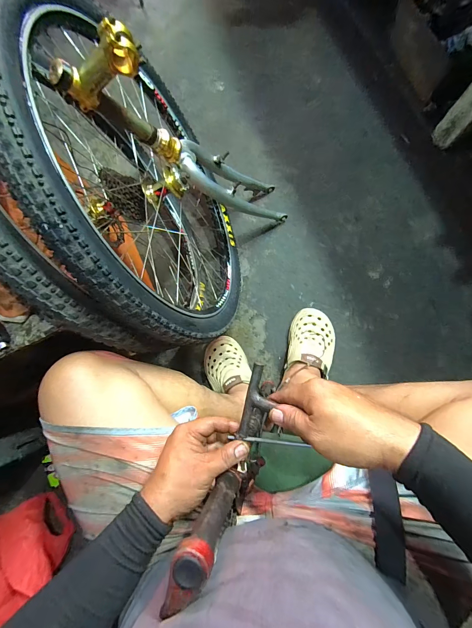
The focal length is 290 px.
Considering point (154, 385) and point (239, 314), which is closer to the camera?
point (154, 385)

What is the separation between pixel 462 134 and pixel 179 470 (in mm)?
976

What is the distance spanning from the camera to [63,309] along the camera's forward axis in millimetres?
377

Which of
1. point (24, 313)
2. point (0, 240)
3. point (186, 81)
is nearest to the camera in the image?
point (0, 240)

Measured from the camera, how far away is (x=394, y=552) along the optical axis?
0.34m

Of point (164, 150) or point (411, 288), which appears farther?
point (411, 288)

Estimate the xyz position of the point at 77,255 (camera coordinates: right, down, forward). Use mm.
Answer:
(-183, -67, 333)

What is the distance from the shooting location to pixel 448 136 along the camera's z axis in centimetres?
74.6

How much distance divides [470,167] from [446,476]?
846 mm

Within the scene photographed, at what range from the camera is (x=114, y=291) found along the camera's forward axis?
0.37 meters

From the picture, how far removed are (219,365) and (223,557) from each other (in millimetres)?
523

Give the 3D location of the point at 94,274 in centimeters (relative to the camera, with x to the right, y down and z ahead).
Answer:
(-17.0, -4.8, 34.7)

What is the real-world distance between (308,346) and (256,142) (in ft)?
2.26

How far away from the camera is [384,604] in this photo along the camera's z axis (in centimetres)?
26.8

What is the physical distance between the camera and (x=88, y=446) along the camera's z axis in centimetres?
39.3

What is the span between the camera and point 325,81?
938 mm

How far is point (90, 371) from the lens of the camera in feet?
1.39

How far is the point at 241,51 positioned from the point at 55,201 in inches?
42.33

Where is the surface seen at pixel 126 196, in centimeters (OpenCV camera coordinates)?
(-21.7, -23.3, 56.8)

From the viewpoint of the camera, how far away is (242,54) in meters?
1.01

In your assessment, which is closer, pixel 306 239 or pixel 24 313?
pixel 24 313

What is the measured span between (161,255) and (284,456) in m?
0.58

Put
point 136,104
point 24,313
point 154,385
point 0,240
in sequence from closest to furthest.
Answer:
point 0,240 < point 24,313 < point 154,385 < point 136,104
